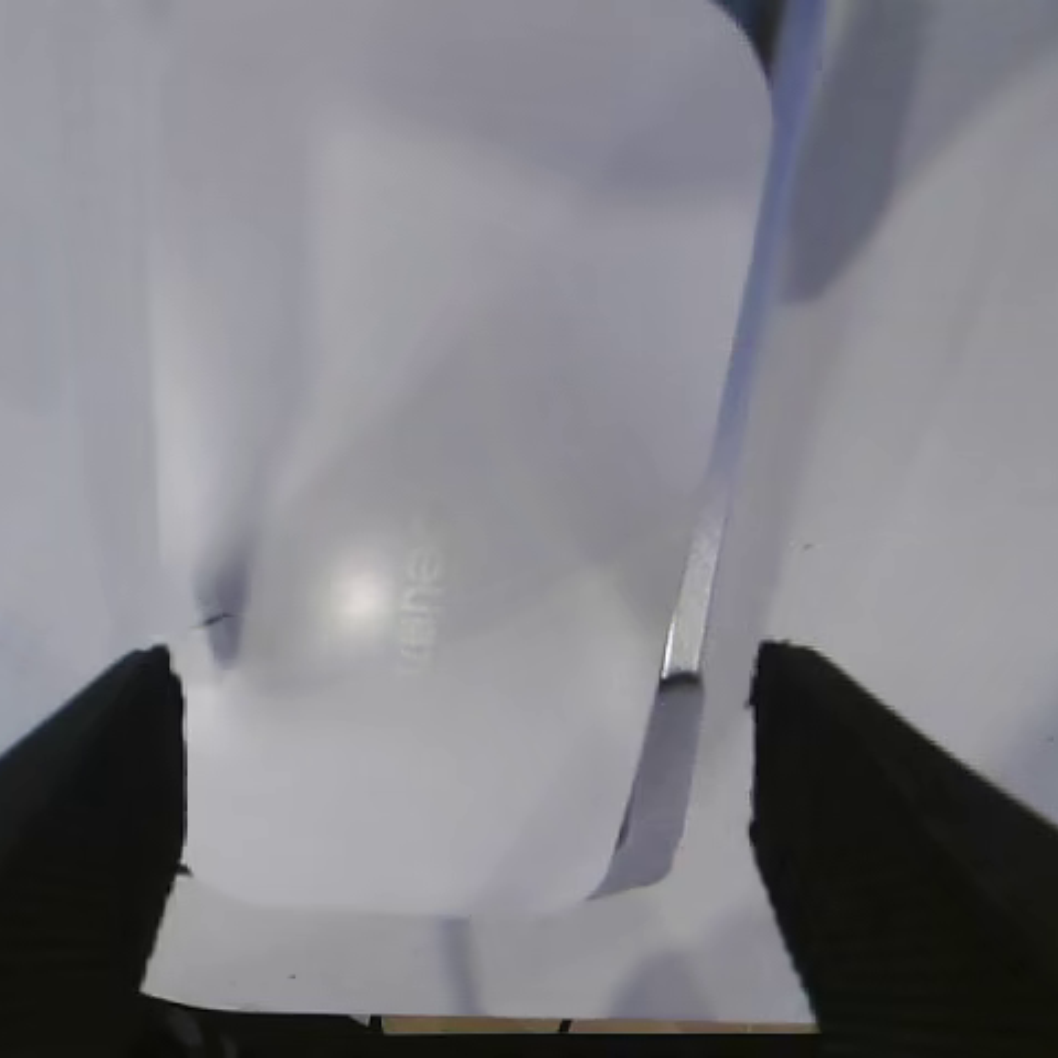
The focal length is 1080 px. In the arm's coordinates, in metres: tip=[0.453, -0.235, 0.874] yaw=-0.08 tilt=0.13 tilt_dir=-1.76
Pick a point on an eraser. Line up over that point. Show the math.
Eraser: pixel (470, 441)
Spot straight below the gripper: (464, 631)
Gap right in the image: about 0.001 m
Gap up in the image: about 0.026 m
Image right, in the arm's axes = (cos(yaw), sin(yaw)) = (cos(-0.08), sin(-0.08)) = (0.997, -0.080)
Image up, in the arm's axes = (-sin(yaw), cos(yaw)) = (0.080, 0.997)
Move = gap right * image right + gap up * image up = 0.001 * (0.997, -0.080) + 0.026 * (0.080, 0.997) = (0.003, 0.026) m
Goal = tip + move = (0.453, -0.235) + (0.003, 0.026) = (0.456, -0.209) m
Distance to move = sqrt(0.003^2 + 0.026^2) = 0.026 m
Lined up before moving (within 0.02 m)? 0.026 >= 0.02, so no
